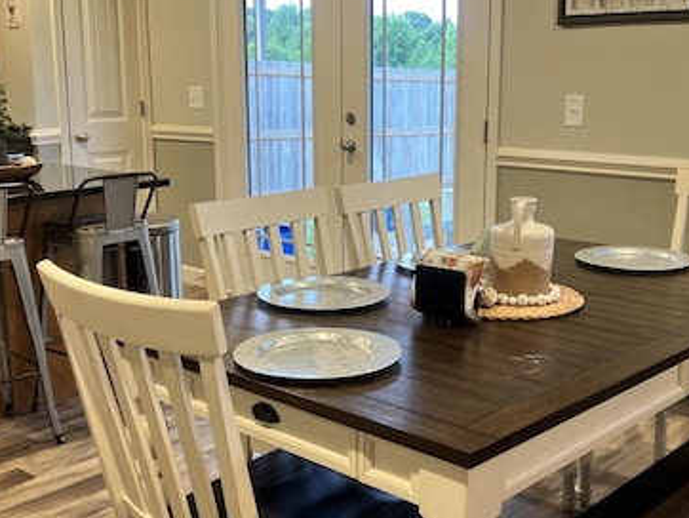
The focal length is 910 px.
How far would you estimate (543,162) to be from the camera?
3876 mm

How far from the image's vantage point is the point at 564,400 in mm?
1487

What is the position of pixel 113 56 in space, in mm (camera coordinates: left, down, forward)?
(1376, -1209, 5479)

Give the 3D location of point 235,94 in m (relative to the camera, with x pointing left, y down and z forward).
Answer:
(0.62, -0.93, 5.17)

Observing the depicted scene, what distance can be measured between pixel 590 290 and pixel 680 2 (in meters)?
1.72

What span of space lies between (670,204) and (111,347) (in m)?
2.67

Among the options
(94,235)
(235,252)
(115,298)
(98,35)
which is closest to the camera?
(115,298)

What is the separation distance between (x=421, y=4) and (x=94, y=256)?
1.98 meters

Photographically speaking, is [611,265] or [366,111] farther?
[366,111]

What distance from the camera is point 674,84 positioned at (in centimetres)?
346

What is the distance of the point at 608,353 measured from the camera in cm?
172

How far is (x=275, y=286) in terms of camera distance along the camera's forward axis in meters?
2.14

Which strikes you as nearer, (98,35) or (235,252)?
(235,252)

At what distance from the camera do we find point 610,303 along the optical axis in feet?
6.81

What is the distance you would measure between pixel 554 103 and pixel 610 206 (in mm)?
496

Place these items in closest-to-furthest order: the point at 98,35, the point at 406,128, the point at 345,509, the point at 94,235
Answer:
the point at 345,509 → the point at 94,235 → the point at 406,128 → the point at 98,35

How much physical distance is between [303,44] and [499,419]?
12.1ft

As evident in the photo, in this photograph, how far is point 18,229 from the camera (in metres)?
3.42

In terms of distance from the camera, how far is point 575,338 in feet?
5.96

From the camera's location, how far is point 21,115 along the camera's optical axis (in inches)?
206

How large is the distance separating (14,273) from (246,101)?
2.13m

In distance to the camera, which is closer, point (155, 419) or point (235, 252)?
point (155, 419)

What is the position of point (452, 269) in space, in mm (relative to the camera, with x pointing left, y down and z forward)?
(-223, 22, 1873)
